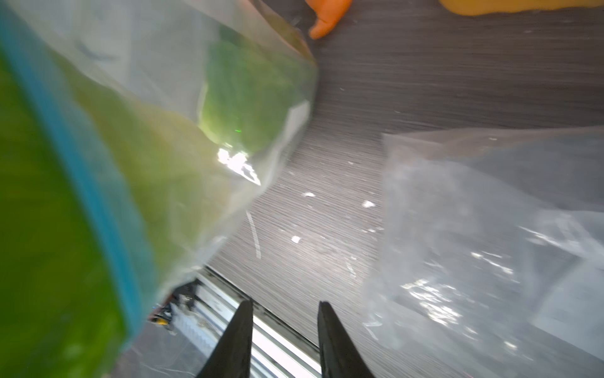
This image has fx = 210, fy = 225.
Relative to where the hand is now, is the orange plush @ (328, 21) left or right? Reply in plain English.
In this image, the orange plush @ (328, 21) sits on the gripper's right.
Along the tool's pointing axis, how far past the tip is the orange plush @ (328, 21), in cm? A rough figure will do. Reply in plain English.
The along-axis distance from the fingertips to the orange plush @ (328, 21) works out to 23 cm.
